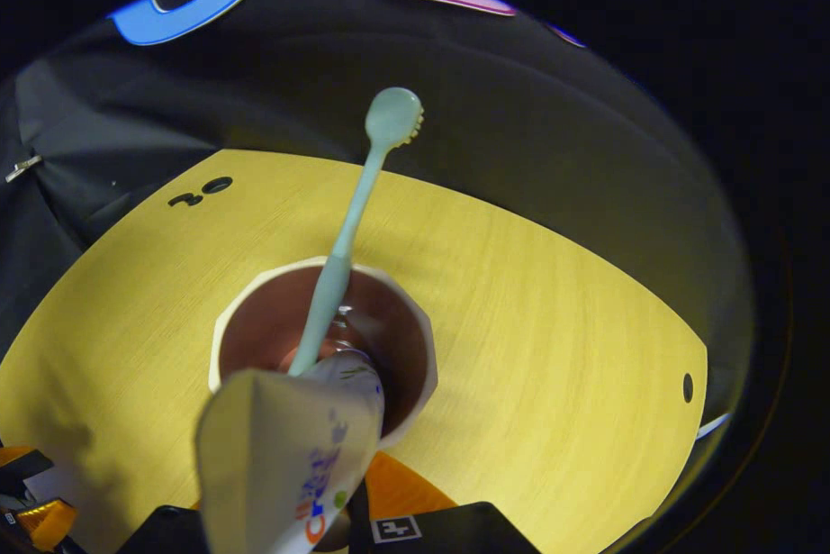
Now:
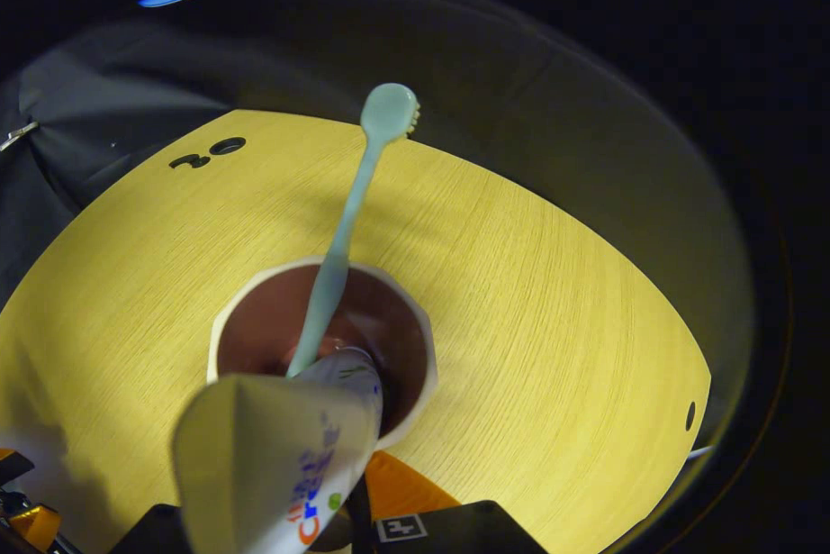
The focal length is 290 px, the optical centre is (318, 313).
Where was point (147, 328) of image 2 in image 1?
[157, 339]
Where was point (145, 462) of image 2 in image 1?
[154, 450]
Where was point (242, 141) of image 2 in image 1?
[230, 180]
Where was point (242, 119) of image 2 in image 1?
[230, 158]
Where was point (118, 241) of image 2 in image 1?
[128, 270]
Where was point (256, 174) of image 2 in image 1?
[246, 208]
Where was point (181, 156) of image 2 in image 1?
[177, 195]
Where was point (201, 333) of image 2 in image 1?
[202, 340]
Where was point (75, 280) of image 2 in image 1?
[90, 304]
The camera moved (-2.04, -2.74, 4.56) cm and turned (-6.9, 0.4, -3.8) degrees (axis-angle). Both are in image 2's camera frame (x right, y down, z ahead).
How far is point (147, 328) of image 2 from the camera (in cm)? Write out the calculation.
Match in image 1: (157, 339)
Lens distortion: too large to triangulate
Depth ≈ 21.6 cm
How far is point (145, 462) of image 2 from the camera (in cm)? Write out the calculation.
Match in image 1: (154, 450)
Lens distortion: too large to triangulate
Depth ≈ 16.3 cm
